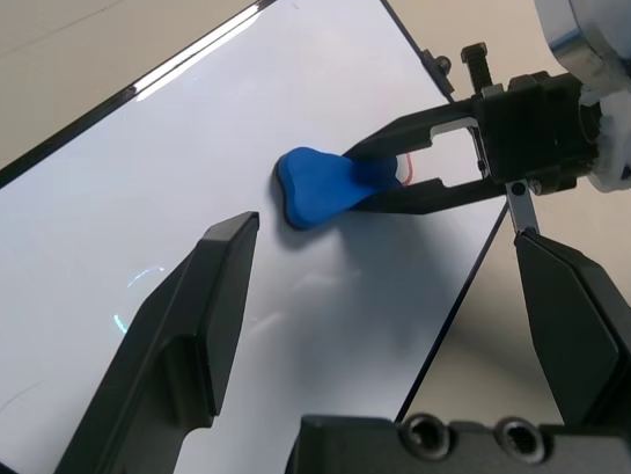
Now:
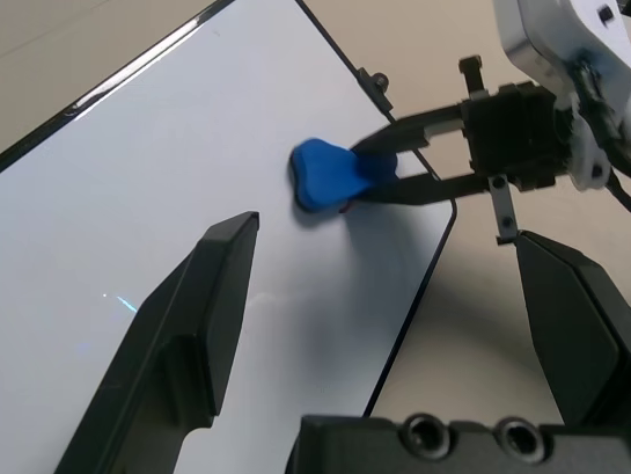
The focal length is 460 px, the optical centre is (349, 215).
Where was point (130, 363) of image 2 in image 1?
on the gripper
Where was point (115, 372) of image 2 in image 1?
on the gripper
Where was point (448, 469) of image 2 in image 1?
on the gripper
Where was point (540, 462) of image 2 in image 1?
on the gripper
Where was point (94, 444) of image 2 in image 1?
on the gripper
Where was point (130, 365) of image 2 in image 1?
on the gripper
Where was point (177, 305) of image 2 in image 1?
on the gripper
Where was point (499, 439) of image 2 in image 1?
on the gripper
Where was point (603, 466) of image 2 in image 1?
on the gripper
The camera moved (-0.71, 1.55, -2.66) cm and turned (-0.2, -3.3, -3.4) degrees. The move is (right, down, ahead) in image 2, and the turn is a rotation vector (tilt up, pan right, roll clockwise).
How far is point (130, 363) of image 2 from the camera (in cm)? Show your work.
Same point in image 1: it moves with the camera, so can't triangulate
Depth ≈ 7.1 cm
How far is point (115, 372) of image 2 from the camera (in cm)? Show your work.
Same point in image 1: it moves with the camera, so can't triangulate
Depth ≈ 7.0 cm
